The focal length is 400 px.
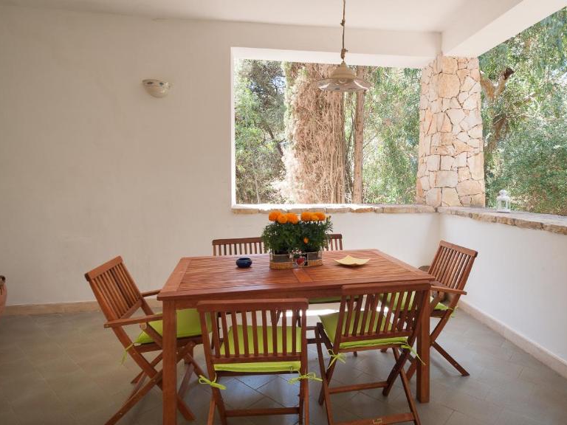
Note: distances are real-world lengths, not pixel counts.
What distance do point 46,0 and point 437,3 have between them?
136 inches

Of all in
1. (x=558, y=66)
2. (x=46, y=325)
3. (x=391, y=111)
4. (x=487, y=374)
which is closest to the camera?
(x=487, y=374)

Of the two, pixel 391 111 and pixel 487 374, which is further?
pixel 391 111

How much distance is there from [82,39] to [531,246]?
14.0ft

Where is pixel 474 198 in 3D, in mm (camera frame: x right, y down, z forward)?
(2061, -148, 4123)

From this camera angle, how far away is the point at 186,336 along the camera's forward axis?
2110mm

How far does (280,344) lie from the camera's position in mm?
1904

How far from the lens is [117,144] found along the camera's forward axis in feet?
13.0

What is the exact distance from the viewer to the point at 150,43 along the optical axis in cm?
394

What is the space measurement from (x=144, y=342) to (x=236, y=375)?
589 mm

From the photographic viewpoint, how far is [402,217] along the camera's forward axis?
415 cm

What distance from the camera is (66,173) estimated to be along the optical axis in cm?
394

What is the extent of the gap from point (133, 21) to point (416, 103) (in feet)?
18.0

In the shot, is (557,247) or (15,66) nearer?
(557,247)

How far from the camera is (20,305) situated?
3948mm

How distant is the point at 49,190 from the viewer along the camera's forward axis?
3933 mm

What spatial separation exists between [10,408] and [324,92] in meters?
5.46

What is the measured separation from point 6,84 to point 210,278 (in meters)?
3.07

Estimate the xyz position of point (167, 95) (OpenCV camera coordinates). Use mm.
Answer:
(-1120, -1139, 3969)

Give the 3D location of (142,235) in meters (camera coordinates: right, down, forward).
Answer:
(-1.37, 0.22, 4.03)

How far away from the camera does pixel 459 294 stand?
221 cm

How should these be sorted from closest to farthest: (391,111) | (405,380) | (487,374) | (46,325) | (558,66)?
(405,380)
(487,374)
(46,325)
(558,66)
(391,111)

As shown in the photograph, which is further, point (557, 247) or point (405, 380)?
point (557, 247)
